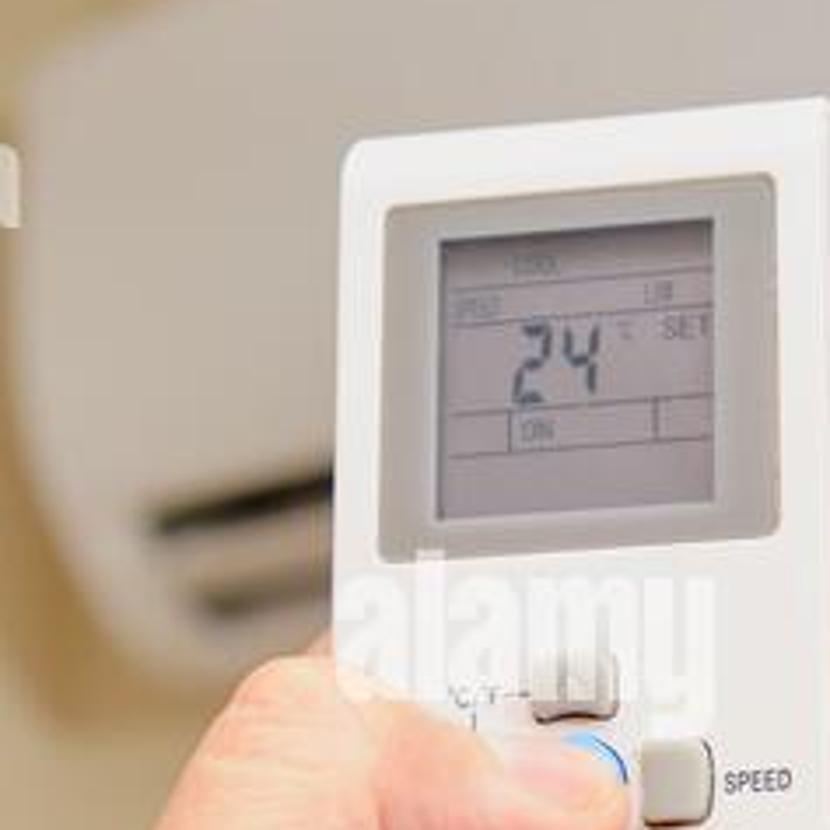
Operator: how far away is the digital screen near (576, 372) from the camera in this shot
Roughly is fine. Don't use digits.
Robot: Forty-six centimetres.
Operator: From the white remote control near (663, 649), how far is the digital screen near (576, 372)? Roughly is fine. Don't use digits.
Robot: Four centimetres.
